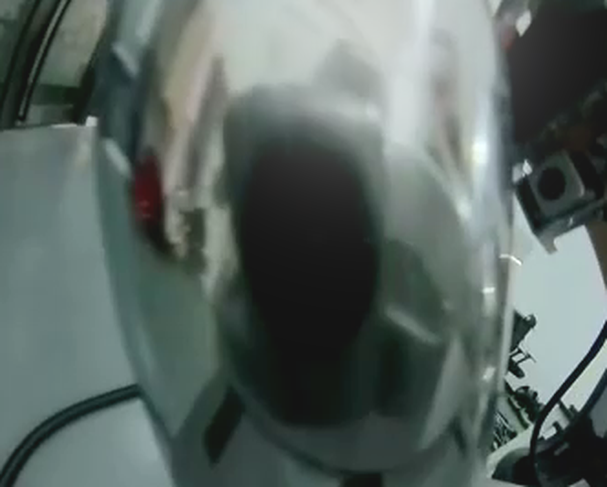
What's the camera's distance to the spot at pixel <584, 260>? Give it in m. 3.40
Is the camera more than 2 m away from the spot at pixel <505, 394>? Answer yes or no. yes
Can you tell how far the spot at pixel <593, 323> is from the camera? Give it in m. 2.70
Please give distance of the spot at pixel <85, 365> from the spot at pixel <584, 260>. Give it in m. 6.10
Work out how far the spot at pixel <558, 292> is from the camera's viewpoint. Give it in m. 3.52
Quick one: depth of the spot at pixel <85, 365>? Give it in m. 0.71
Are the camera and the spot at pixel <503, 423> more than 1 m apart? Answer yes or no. yes
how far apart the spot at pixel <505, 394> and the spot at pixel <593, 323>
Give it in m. 1.79
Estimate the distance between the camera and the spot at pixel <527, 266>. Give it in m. 4.42
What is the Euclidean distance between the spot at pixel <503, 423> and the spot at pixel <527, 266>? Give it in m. 3.80
